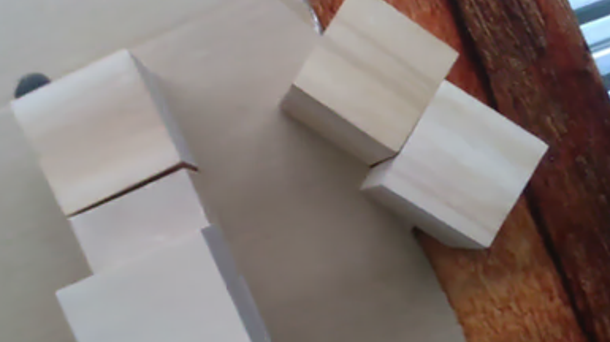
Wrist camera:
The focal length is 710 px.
Quick check: width of the tiny wooden cube near <95, 122>?
(A) 136 mm
(B) 292 mm
(C) 64 mm
C
